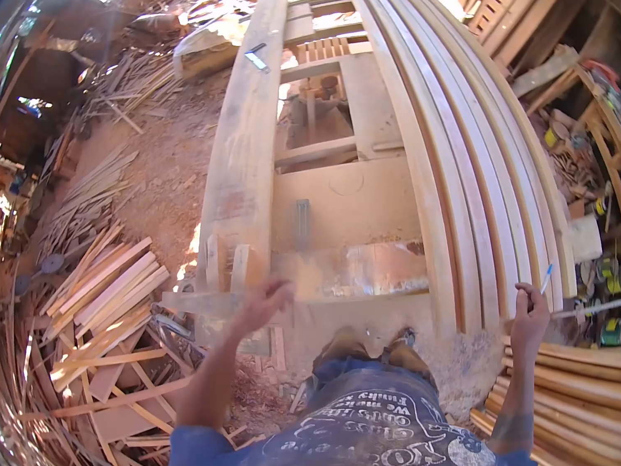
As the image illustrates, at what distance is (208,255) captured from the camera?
2.058 ft

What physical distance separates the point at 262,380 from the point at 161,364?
30.82 inches

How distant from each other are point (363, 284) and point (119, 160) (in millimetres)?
3288

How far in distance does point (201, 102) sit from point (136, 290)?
1926 millimetres

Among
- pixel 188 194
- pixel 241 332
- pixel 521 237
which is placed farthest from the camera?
pixel 188 194

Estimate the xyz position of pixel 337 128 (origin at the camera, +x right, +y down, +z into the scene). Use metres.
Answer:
(0.121, -0.467, 1.071)

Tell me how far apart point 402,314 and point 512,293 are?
0.941 m

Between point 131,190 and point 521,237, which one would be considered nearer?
point 521,237

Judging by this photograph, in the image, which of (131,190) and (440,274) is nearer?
(440,274)

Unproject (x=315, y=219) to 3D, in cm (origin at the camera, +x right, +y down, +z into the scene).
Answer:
(1.2, -3.5, 64.7)

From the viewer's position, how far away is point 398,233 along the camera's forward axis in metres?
0.604

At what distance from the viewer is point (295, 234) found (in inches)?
25.66

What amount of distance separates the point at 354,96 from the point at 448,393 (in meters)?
1.514

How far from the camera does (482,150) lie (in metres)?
0.470

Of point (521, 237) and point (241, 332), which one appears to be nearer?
point (241, 332)

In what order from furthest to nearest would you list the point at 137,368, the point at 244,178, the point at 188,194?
the point at 188,194
the point at 137,368
the point at 244,178

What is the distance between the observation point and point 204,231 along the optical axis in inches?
27.09

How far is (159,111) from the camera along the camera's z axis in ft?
7.786

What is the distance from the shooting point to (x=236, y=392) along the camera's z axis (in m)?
1.311

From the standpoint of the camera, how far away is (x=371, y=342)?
1310mm

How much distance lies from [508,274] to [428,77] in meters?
0.554

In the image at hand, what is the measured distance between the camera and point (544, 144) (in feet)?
4.001

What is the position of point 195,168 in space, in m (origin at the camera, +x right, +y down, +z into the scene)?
(-0.972, -0.551, 1.946)
